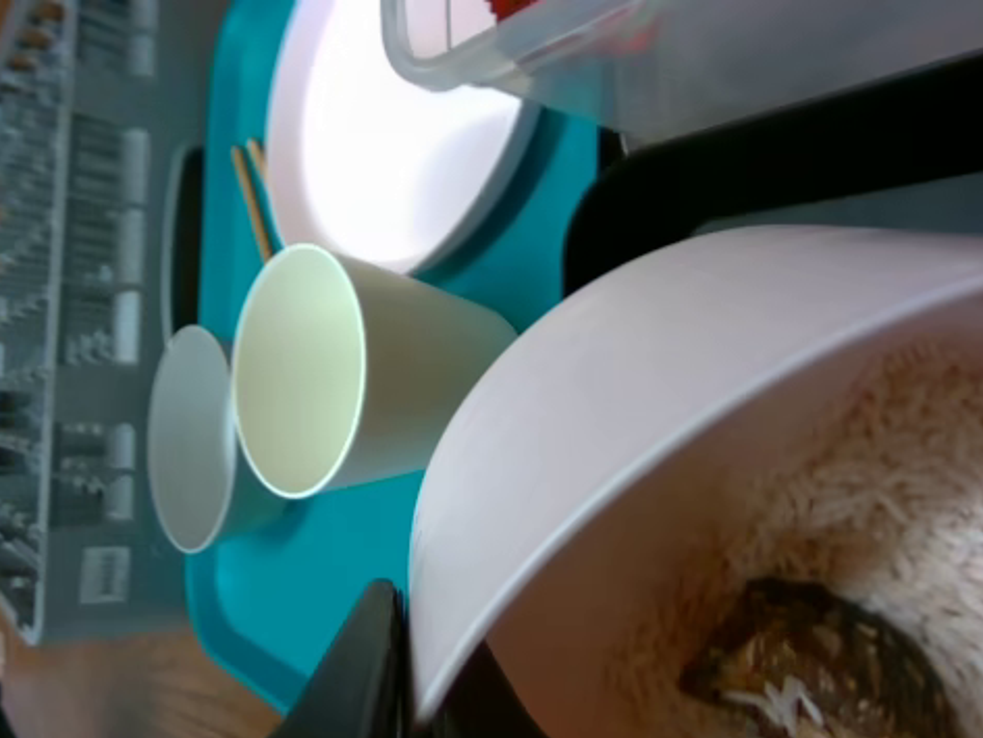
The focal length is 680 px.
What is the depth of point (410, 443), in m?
0.20
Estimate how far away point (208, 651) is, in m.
0.40
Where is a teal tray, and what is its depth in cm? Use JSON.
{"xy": [277, 583], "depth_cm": 37.6}
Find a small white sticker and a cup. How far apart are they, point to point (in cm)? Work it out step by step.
Small white sticker: pixel (107, 560), depth ≈ 40.5 cm
Cup: pixel (383, 350), depth ≈ 18.9 cm
Offset in the image plane ≈ 21.2 cm
Depth offset = 40.5 - 18.9 = 21.6 cm
Distance = sqrt(offset in the image plane^2 + depth offset^2) = sqrt(21.2^2 + 21.6^2) = 30.3 cm
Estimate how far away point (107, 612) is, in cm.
40.5
